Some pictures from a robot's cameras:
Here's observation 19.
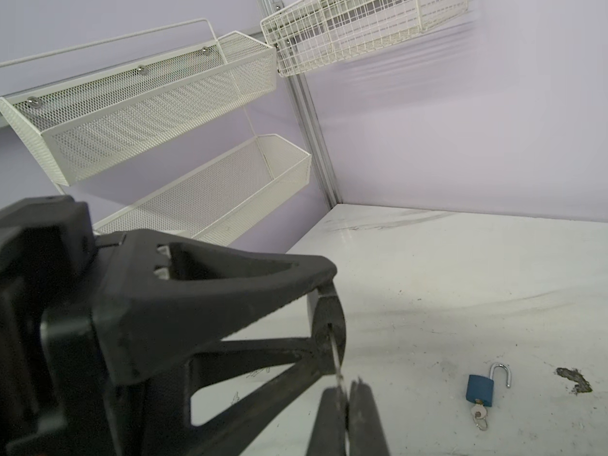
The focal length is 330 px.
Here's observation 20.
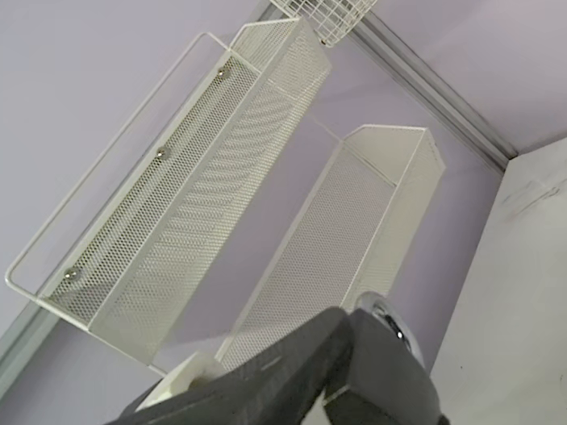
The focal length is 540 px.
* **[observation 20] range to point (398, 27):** 72.3 centimetres
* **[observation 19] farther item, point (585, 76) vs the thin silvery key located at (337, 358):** Point (585, 76)
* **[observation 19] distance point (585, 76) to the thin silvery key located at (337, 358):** 50.8 centimetres
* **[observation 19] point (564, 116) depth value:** 42.7 centimetres
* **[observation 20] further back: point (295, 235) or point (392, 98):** Point (392, 98)
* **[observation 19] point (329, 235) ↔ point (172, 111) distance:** 38.8 centimetres
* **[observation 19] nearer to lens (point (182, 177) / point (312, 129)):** Point (182, 177)
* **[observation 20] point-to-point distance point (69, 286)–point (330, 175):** 29.5 centimetres
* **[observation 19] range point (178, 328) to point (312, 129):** 73.4 centimetres
